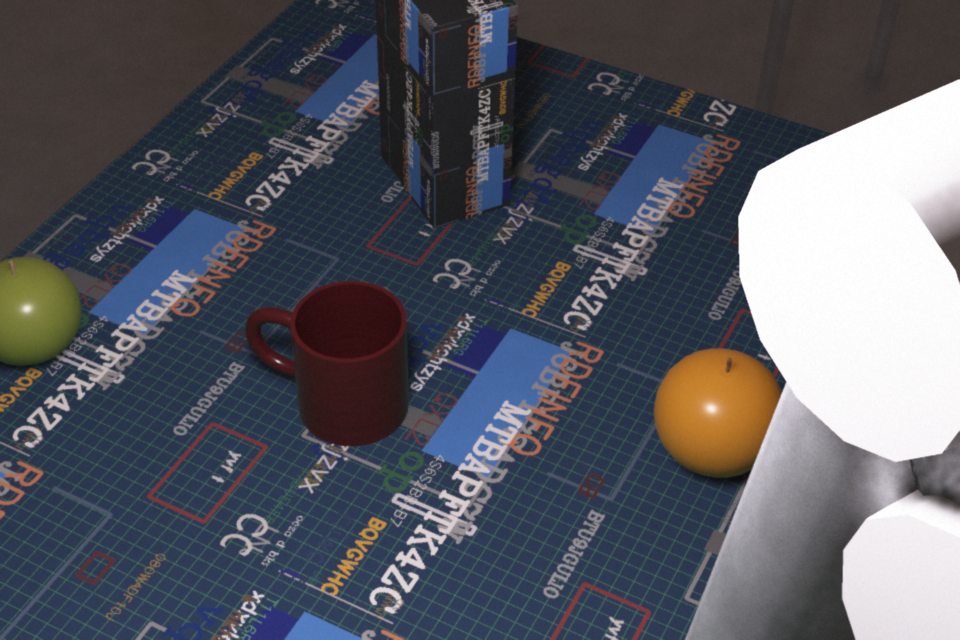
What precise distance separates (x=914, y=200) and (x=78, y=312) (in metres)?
0.714

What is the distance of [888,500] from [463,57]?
61.0cm

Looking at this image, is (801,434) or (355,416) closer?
(801,434)

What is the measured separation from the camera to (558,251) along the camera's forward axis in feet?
3.485

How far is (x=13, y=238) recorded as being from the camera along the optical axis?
2.144 metres

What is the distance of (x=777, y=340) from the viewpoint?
40.8 cm

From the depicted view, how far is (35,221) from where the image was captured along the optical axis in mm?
2171

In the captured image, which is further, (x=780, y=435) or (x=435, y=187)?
(x=435, y=187)

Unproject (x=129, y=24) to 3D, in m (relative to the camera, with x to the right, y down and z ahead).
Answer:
(-0.593, -0.500, 2.536)

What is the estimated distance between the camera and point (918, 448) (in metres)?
0.373

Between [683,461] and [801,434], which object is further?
[683,461]

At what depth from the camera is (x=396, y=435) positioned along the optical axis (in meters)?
0.937

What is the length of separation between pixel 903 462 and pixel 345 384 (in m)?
0.513

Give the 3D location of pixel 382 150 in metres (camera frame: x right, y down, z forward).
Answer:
(-0.073, -0.127, 1.127)

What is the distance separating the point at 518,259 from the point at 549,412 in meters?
0.145

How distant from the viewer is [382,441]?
0.933m

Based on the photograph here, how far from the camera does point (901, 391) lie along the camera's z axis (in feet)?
1.216
